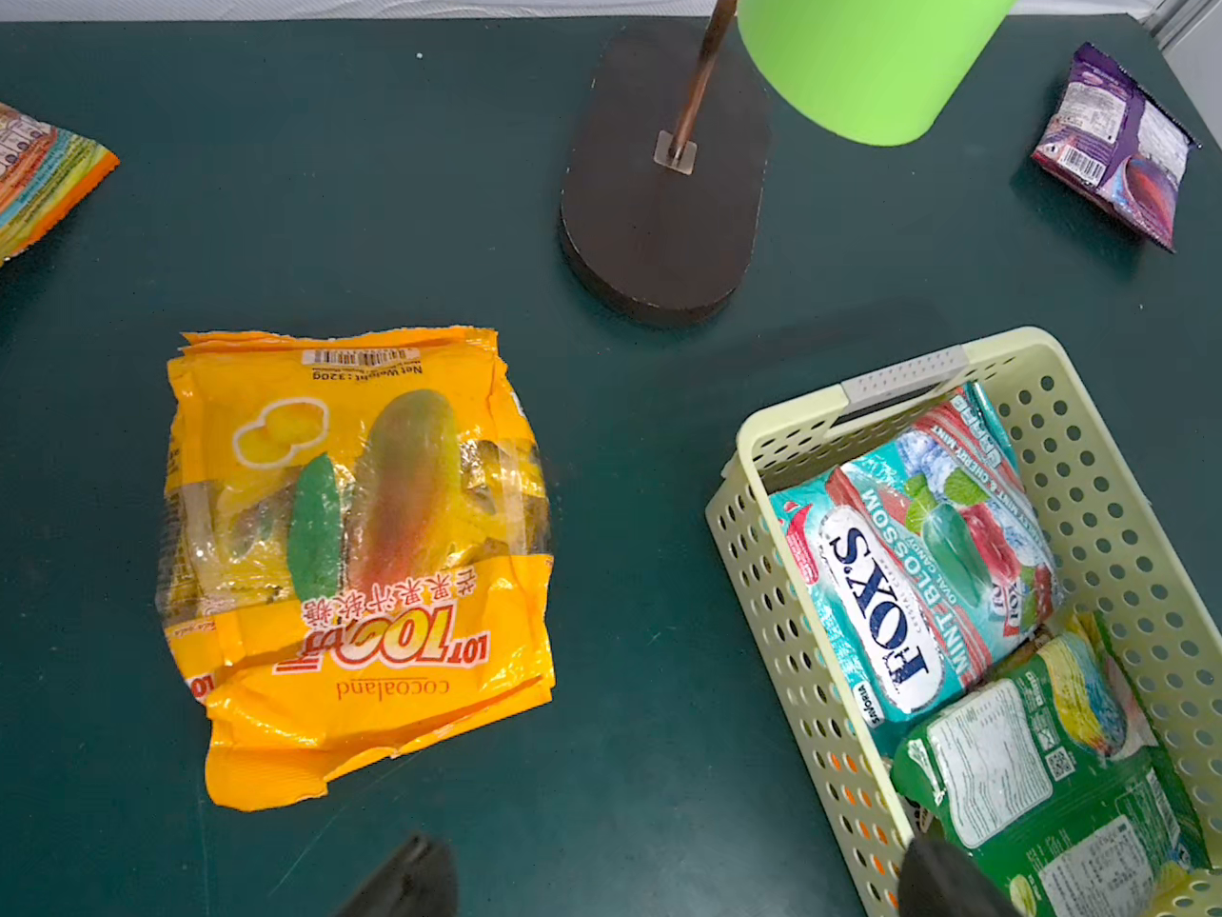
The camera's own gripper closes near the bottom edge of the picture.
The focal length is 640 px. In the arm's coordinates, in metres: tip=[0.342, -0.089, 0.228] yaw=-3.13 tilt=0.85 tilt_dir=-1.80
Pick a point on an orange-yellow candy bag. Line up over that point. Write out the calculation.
Orange-yellow candy bag: at (356, 553)
Going straight down, the gripper lands at: (551, 801)
Error right in the picture ≈ -0.088 m
Error up in the picture ≈ 0.090 m
Picture right, in the arm's axes = (cos(yaw), sin(yaw)) = (cos(-3.13), sin(-3.13)) = (-1.000, -0.012)
Picture up, in the arm's axes = (-sin(yaw), cos(yaw)) = (0.012, -1.000)
Move = error right × picture right + error up × picture up = -0.088 × (-1.000, -0.012) + 0.090 × (0.012, -1.000) = (0.089, -0.089) m
Target = tip + move = (0.342, -0.089) + (0.089, -0.089) = (0.431, -0.178) m
Length of the move = √(0.089² + (-0.089)²) = 0.126 m
Lined up before the move (within 0.02 m)? 0.126 ≥ 0.02, so no
